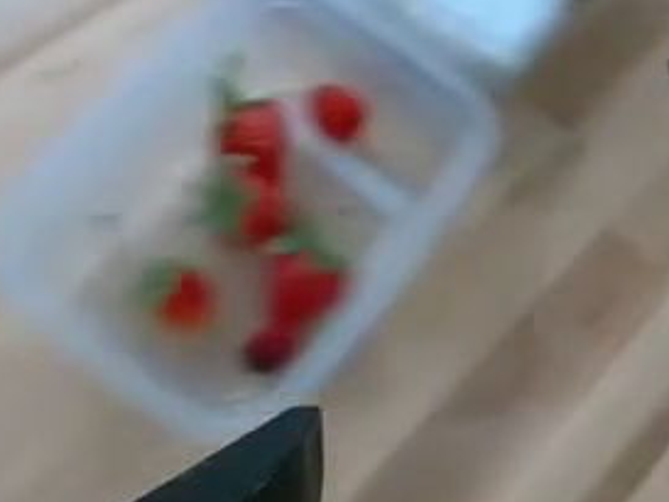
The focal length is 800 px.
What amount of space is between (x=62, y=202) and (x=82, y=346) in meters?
0.06

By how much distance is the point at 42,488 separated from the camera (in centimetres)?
29.9

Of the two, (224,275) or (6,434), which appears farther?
(224,275)

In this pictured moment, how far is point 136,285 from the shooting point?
328 mm

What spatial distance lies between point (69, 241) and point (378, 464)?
150 mm

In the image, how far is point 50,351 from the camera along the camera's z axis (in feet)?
1.04

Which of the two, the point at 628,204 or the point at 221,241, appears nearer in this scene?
the point at 221,241

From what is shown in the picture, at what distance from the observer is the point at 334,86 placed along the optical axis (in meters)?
0.35

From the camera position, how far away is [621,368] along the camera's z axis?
339 millimetres

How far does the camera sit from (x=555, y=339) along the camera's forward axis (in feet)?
1.12

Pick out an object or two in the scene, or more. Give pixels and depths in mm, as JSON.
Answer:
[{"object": "tub", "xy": [109, 214], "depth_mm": 339}]

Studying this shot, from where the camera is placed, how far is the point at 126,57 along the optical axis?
14.46 inches

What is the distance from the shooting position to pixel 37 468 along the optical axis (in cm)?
30.2

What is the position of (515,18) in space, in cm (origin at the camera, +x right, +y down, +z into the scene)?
(8.1, -10.3, 35.1)

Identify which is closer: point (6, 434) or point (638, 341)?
point (6, 434)

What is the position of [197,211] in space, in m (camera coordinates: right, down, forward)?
(-0.055, -0.016, 0.344)

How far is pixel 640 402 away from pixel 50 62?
0.29 m

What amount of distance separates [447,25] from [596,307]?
0.464 feet
